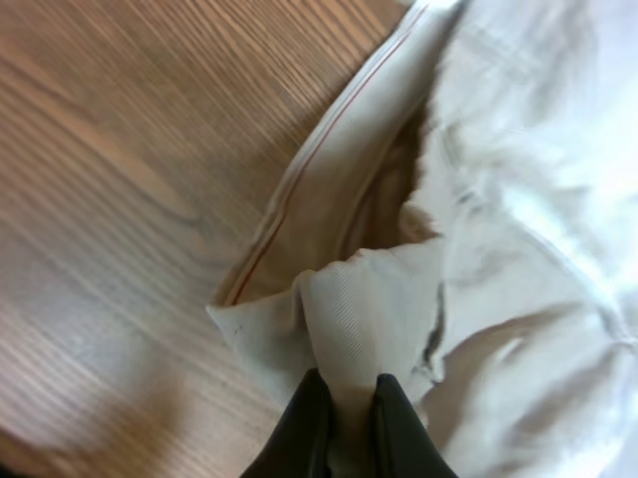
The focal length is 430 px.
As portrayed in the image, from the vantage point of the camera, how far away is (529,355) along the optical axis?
0.911ft

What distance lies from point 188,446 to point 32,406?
9.8cm

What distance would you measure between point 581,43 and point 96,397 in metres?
0.384

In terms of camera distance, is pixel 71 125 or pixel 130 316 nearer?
pixel 71 125

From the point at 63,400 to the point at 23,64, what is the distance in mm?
201

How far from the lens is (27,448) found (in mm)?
288

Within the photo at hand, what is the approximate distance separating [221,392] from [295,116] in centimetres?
18.6

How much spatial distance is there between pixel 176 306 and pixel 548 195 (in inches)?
9.99

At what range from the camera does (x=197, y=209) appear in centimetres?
27.0

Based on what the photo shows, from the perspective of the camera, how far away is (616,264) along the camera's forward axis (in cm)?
29.0

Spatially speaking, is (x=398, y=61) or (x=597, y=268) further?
(x=597, y=268)

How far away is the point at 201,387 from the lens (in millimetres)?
291

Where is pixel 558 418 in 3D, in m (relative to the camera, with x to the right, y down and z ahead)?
(0.162, 0.122, 0.277)

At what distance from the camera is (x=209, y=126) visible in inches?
10.30

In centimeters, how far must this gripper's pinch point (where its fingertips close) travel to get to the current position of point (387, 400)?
2.0

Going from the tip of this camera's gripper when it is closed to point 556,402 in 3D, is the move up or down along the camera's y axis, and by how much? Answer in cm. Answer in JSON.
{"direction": "down", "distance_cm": 7.8}

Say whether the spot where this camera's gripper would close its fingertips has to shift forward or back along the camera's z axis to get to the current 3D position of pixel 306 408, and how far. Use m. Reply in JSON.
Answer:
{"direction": "back", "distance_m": 0.021}

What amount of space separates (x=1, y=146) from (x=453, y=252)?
0.885 ft

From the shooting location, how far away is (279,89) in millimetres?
261

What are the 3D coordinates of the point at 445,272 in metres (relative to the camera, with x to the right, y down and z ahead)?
(0.080, 0.021, 0.266)

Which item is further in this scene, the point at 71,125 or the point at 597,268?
the point at 597,268

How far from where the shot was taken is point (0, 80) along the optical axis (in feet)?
0.817

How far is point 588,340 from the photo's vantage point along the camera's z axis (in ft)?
0.950

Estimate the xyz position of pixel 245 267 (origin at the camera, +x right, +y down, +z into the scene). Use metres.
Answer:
(-0.046, 0.018, 0.278)

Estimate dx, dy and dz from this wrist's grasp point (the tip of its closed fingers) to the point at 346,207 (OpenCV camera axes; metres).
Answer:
(0.011, -0.054, 0.181)
